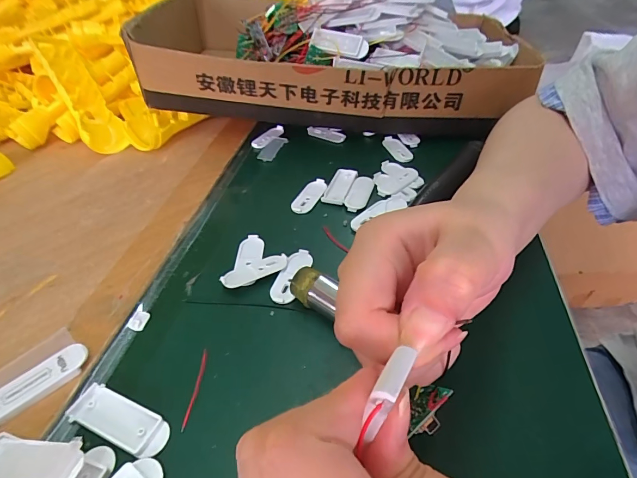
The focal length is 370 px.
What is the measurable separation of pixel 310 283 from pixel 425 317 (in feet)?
0.420

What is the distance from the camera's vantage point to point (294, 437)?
8.0cm

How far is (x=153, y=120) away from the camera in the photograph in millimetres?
431

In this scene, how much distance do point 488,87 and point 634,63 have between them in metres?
0.136

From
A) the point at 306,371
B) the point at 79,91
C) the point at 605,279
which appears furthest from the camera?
the point at 605,279

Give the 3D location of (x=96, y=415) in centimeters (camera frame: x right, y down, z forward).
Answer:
(-12.1, 9.6, 19.8)

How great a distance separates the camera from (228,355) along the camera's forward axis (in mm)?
224

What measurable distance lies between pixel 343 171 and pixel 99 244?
22.3cm

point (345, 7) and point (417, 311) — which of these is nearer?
point (417, 311)

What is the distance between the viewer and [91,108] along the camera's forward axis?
0.419 m

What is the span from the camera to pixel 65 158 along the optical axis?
0.415m

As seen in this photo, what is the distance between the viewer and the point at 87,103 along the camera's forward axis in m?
0.416

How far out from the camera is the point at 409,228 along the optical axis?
0.136 m

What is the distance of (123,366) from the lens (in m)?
0.222

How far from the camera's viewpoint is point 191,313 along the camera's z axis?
25.0 centimetres

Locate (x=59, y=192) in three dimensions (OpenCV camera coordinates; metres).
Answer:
(-0.256, -0.046, 0.361)

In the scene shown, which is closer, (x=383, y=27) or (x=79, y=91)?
(x=383, y=27)

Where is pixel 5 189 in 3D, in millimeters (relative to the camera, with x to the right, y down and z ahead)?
(-313, -49, 365)

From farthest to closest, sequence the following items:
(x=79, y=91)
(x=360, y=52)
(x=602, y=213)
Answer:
(x=79, y=91)
(x=360, y=52)
(x=602, y=213)

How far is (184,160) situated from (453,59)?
11.63 inches

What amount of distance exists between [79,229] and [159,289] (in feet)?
0.376

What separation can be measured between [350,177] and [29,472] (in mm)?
298
